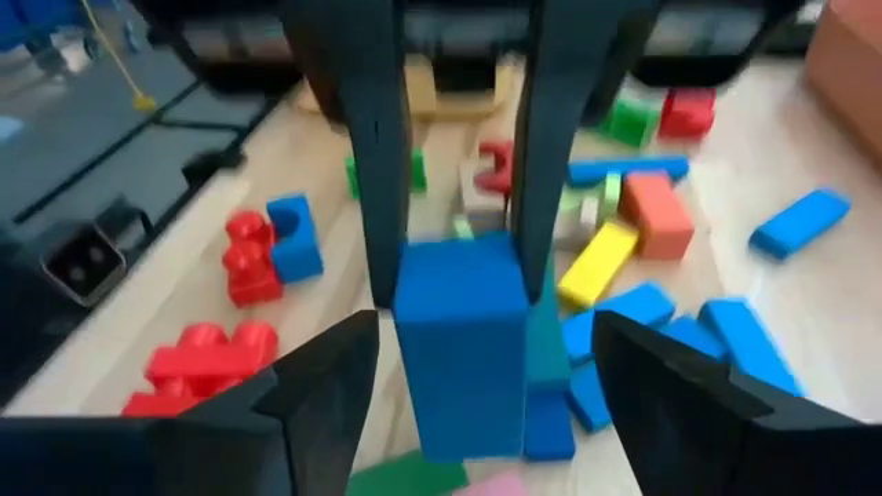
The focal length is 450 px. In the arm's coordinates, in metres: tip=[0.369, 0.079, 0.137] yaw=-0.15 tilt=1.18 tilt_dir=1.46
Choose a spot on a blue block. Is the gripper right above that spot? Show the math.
Blue block: at (791, 229)
Where the gripper would land: (487, 326)
Gap right in the image ≈ 0.212 m
Gap up in the image ≈ 0.162 m
Image right, in the arm's axes = (cos(yaw), sin(yaw)) = (cos(-0.15), sin(-0.15)) = (0.989, -0.149)
Image up, in the arm's axes = (-sin(yaw), cos(yaw)) = (0.149, 0.989)
Move = gap right × image right + gap up × image up = 0.212 × (0.989, -0.149) + 0.162 × (0.149, 0.989) = (0.234, 0.129) m
Target = tip + move = (0.369, 0.079) + (0.234, 0.129) = (0.603, 0.208) m
Distance to move = √(0.234² + 0.129²) = 0.267 m
Lined up (within 0.02 m)? 0.267 ≥ 0.02, so no
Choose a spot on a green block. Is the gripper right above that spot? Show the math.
Green block: at (629, 124)
Where the gripper would land: (487, 326)
Gap right in the image ≈ 0.141 m
Gap up in the image ≈ 0.295 m
Image right, in the arm's axes = (cos(yaw), sin(yaw)) = (cos(-0.15), sin(-0.15)) = (0.989, -0.149)
Image up, in the arm's axes = (-sin(yaw), cos(yaw)) = (0.149, 0.989)
Move = gap right × image right + gap up × image up = 0.141 × (0.989, -0.149) + 0.295 × (0.149, 0.989) = (0.183, 0.271) m
Target = tip + move = (0.369, 0.079) + (0.183, 0.271) = (0.552, 0.350) m
Distance to move = √(0.183² + 0.271²) = 0.327 m
Lined up (within 0.02 m)? 0.327 ≥ 0.02, so no
